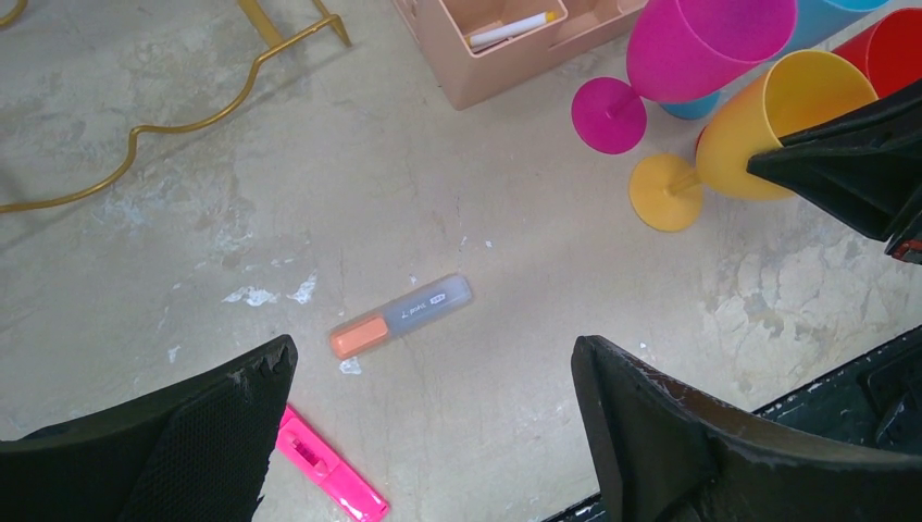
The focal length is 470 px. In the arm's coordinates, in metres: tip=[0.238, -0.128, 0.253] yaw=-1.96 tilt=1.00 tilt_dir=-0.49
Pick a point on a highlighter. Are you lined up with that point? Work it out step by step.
Highlighter: at (421, 307)
Going straight down, the gripper lands at: (414, 341)
Gap right in the picture ≈ 0.005 m
Gap up in the picture ≈ 0.028 m
Picture right, in the arm's axes = (cos(yaw), sin(yaw)) = (cos(-1.96), sin(-1.96)) = (-0.379, -0.925)
Picture up, in the arm's axes = (-sin(yaw), cos(yaw)) = (0.925, -0.379)
Move = gap right · picture right + gap up · picture up = 0.005 · (-0.379, -0.925) + 0.028 · (0.925, -0.379) = (0.024, -0.015) m
Target = tip + move = (0.238, -0.128) + (0.024, -0.015) = (0.262, -0.143) m
Length of the move = √(0.024² + (-0.015)²) = 0.028 m
Lined up (within 0.02 m)? 0.028 ≥ 0.02, so no
